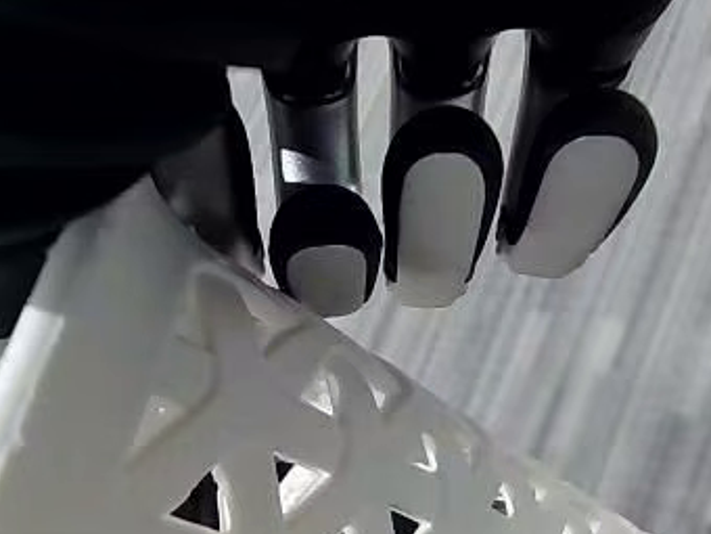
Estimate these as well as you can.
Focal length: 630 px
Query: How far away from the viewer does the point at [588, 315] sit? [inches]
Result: 32.0 in.
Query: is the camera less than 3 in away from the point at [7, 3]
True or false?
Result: True.
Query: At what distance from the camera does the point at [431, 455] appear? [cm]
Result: 9.8 cm.
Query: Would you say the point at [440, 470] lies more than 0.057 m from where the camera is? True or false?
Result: True.
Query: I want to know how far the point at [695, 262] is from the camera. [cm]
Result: 74.2 cm.
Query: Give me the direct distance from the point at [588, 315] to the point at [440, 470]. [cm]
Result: 77.0 cm.
